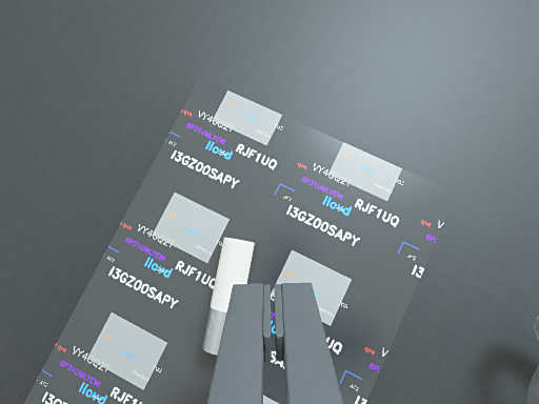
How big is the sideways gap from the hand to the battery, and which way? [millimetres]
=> 20 mm left
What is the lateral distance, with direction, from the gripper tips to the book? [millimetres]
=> 12 mm right
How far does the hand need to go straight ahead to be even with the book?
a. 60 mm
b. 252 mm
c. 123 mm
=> a. 60 mm
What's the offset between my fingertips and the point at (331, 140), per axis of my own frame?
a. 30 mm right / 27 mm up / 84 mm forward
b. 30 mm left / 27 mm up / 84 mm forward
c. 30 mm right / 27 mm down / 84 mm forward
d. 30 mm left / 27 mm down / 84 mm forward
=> a. 30 mm right / 27 mm up / 84 mm forward
